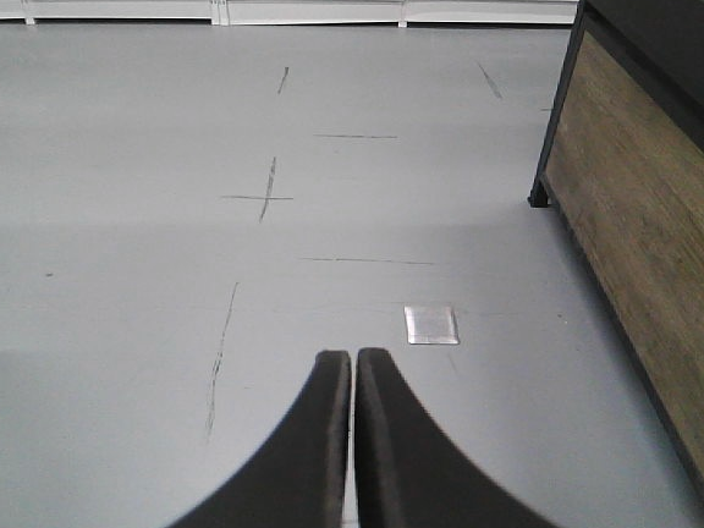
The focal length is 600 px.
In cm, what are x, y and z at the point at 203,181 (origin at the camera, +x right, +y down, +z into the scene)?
(-46.6, -26.0, 189.8)

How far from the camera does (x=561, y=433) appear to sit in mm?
1200

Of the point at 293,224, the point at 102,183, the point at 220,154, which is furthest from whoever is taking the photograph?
the point at 220,154

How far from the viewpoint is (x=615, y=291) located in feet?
4.22

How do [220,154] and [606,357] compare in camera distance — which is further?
[220,154]

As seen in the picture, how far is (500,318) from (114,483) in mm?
884

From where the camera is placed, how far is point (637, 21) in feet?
3.48

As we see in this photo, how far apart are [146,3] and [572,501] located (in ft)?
9.61

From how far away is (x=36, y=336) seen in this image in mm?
1375

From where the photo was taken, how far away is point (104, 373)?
1299 millimetres

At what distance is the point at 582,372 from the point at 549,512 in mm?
347

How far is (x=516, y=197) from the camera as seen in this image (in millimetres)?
1844

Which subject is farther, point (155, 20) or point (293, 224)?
point (155, 20)

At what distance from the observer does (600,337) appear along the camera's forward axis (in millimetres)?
1394

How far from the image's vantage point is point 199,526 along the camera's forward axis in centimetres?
6.9

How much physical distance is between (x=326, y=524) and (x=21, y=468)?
1.27 metres

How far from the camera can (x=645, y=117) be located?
116.4 cm

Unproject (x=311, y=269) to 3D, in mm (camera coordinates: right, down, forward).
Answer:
(-106, 14, 1568)

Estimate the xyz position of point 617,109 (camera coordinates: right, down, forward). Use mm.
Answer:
(561, -328, 1280)

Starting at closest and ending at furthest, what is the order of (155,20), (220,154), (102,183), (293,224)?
(293,224) < (102,183) < (220,154) < (155,20)

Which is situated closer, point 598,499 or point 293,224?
point 598,499

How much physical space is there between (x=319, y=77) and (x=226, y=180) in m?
0.88

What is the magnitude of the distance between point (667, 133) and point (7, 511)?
1331 mm
